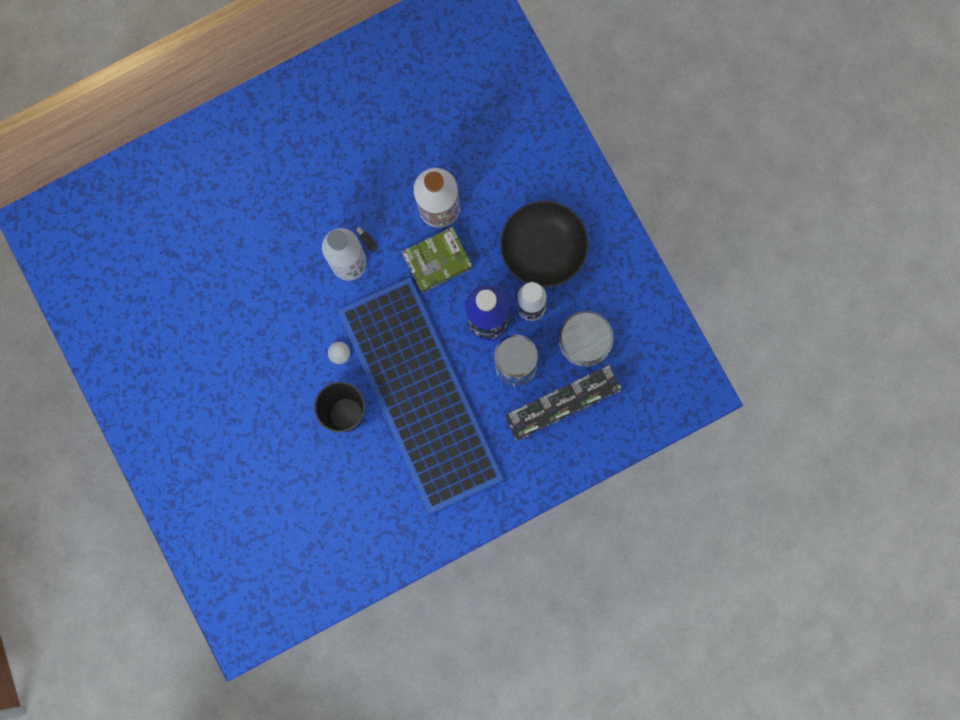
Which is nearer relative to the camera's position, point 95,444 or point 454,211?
point 454,211

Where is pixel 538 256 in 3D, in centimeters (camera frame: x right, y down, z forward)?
(9.4, -16.6, 276.6)

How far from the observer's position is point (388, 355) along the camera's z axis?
2740 mm

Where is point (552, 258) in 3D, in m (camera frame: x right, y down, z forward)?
(0.116, -0.163, 2.765)

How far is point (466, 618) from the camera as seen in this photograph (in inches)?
133.29

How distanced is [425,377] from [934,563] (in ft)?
4.019

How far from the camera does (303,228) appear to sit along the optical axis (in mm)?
2788

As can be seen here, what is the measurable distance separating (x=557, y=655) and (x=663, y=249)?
0.836m

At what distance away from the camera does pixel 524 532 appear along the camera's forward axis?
134.10 inches

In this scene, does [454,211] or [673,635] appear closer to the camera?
[454,211]

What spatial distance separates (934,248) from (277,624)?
5.188 ft

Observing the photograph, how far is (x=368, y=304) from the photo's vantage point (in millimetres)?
2750

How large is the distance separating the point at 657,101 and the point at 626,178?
0.569ft

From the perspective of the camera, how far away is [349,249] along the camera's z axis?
8.625 ft

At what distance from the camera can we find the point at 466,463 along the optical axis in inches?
106.69

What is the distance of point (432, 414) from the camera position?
272.5cm
